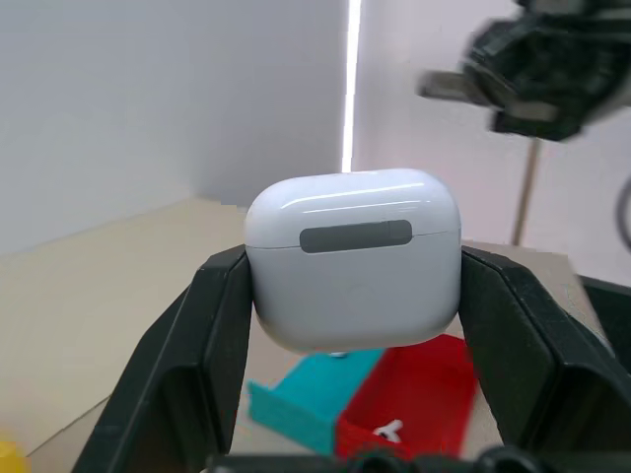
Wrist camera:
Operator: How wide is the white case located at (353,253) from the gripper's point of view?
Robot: Just about 4.9 centimeters.
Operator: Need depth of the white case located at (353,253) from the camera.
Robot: That's 8.8 centimeters.
